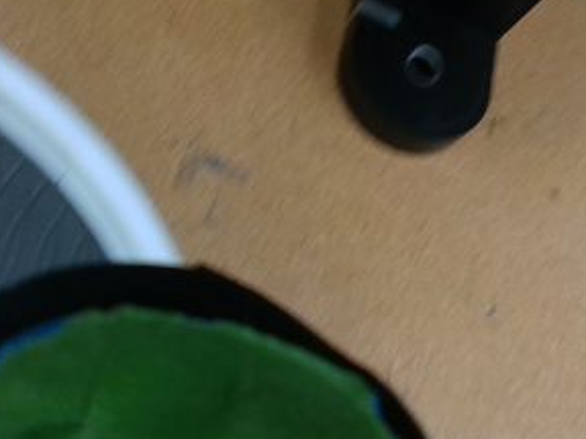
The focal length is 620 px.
The spot at (417, 335) is how far from the camera, in centimetres? Number only.
=> 43.0
Let me know whether the spot at (274, 288) is farther from the camera than 20 centimetres.
=> yep
Tell me the distance from the viewpoint to the spot at (72, 174). (Unit: centimetres) Number only.
=> 20.2
depth from camera for the spot at (582, 352)
(Unit: centimetres) Number only.
=> 47.1
Is the spot at (388, 178) nearer the camera than the spot at (544, 66) is?
=> yep
